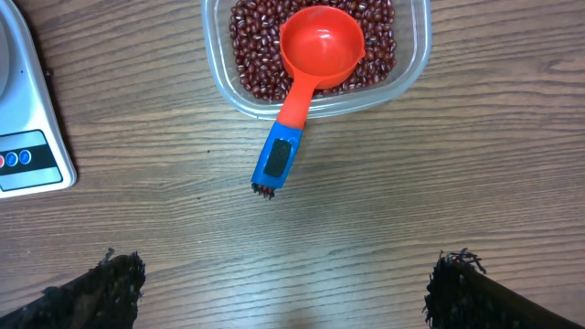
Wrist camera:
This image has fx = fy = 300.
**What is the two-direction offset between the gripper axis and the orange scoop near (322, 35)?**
It's 2.5 centimetres to the right and 6.6 centimetres up in the gripper's frame.

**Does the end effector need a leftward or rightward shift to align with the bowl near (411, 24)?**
I'm going with right.

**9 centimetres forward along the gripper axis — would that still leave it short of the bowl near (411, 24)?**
Yes.

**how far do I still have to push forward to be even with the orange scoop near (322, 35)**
19.6 centimetres along the approach axis.

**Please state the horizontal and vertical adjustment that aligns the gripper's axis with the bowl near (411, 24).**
To line the gripper up with the bowl near (411, 24) in its own frame, it should move 8.7 centimetres to the right and 7.4 centimetres up.

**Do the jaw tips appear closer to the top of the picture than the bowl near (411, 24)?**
No.

